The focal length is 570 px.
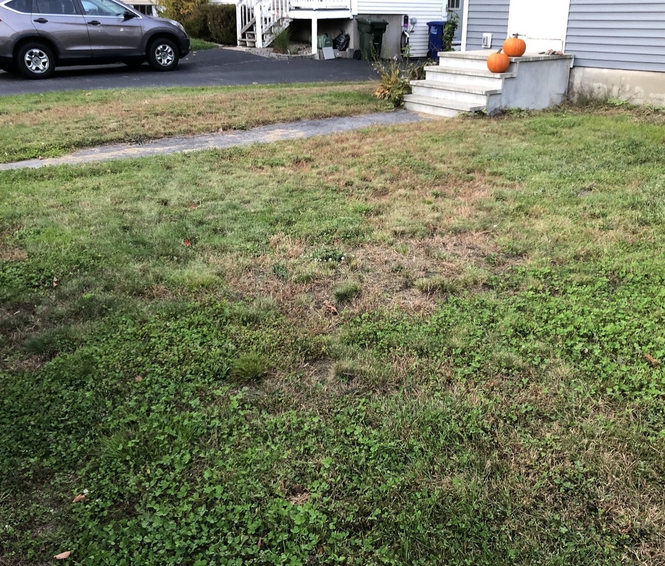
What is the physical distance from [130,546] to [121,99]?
9279 mm

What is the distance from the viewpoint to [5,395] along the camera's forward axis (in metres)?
2.63

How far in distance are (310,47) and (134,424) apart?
17.8m

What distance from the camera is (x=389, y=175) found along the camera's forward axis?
5785mm

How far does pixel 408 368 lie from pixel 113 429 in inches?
53.3

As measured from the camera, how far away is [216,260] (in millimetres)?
3925

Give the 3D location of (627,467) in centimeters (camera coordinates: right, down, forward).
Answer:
(112, 70, 215)

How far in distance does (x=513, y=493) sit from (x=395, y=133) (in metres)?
6.20

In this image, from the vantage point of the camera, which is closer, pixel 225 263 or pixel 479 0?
pixel 225 263

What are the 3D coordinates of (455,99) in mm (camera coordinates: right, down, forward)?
(1977, -2933, 9170)

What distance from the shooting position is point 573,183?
5453 mm

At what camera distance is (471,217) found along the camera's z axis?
4.71m

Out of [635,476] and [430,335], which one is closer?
[635,476]

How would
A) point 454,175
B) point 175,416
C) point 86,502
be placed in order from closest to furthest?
point 86,502 → point 175,416 → point 454,175

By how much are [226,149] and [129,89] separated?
523 cm

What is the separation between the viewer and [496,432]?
235 cm

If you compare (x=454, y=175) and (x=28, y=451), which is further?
(x=454, y=175)

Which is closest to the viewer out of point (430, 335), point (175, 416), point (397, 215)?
point (175, 416)

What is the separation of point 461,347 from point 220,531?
1507 mm

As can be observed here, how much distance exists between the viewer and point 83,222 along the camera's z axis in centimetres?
460

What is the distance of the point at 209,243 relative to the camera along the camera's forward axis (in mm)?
4217

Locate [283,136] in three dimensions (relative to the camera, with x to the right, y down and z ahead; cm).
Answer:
(-66, -195, 767)

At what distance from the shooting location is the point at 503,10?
406 inches
